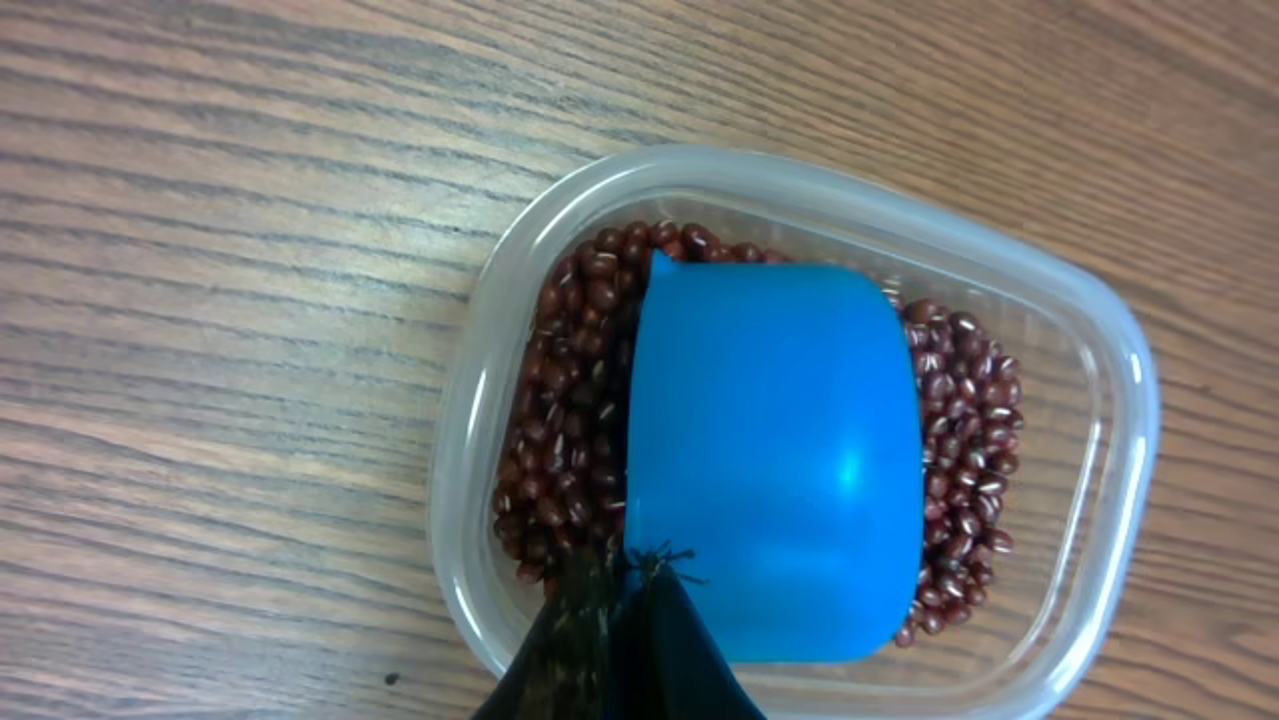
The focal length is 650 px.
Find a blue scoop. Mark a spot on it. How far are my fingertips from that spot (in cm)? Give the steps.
Where the fingertips would meet: pixel (632, 594), depth ≈ 9.5 cm
Blue scoop: pixel (774, 487), depth ≈ 10.4 cm
Ahead = object depth − fingertip depth = 10.4 − 9.5 = 0.9 cm
Right of the fingertips ≈ 2.3 cm
Down from the fingertips ≈ -1.4 cm
Total distance = √(ahead² + right² + down²) = √(0.9² + 2.3² + (-1.4)²) = 2.8 cm
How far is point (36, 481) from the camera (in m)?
0.16
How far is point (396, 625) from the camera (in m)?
0.19
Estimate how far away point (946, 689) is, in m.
0.23
